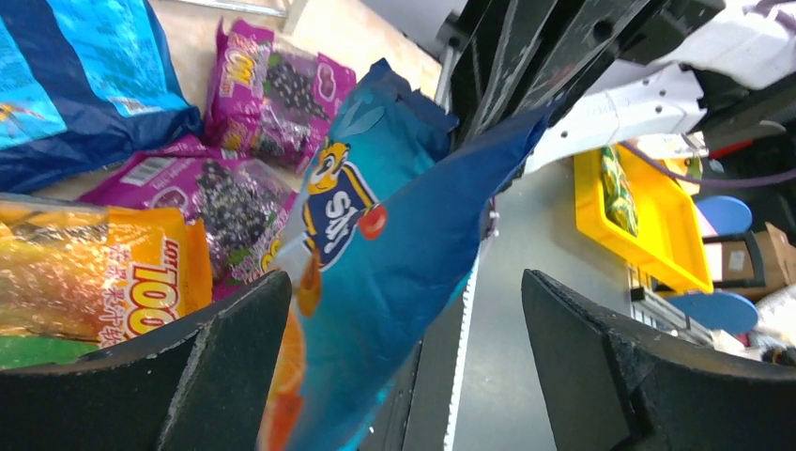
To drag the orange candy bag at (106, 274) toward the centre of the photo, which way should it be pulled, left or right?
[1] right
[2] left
1
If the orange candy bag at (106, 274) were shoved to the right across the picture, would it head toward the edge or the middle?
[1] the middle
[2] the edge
1
